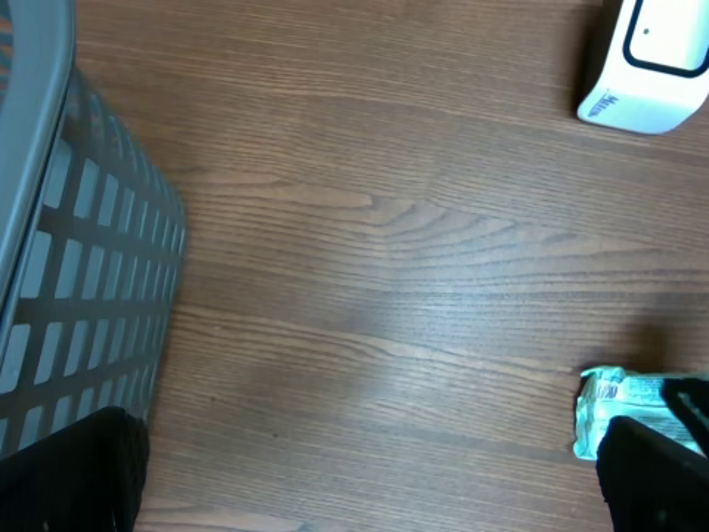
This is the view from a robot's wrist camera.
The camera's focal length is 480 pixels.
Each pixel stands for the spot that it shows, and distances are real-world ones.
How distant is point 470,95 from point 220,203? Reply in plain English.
About 0.246 m, straight-line.
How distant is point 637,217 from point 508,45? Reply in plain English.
About 0.199 m, straight-line.
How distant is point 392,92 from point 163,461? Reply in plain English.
About 0.378 m, straight-line.
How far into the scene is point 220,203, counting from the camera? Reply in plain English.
Approximately 0.426 m.
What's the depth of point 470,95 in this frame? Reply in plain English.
0.437 m from the camera.
